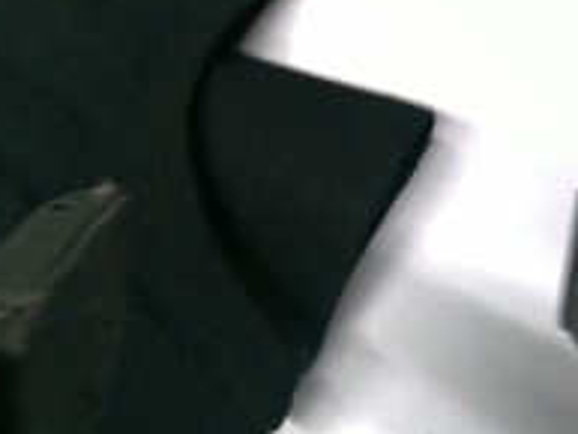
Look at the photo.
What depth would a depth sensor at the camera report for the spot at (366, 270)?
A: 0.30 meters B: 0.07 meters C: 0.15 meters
C
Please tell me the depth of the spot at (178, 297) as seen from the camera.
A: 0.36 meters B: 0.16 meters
B
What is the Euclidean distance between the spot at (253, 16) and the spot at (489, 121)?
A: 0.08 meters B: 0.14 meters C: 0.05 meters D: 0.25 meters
A
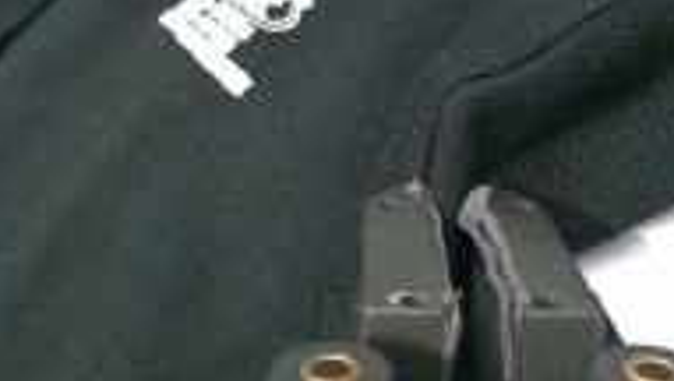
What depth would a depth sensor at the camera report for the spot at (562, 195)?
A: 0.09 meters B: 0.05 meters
A
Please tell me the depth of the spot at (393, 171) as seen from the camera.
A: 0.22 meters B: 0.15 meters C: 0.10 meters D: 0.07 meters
C
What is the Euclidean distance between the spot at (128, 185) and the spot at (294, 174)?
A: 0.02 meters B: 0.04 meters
B
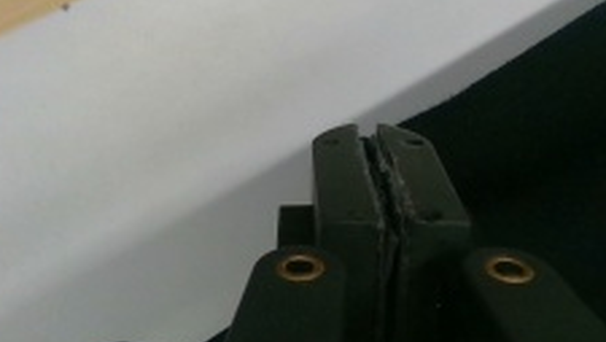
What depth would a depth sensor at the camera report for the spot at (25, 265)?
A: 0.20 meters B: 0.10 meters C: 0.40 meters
A
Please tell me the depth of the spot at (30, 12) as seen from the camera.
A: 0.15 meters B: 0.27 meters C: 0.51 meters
B
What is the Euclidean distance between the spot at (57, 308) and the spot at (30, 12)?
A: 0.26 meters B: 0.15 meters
B
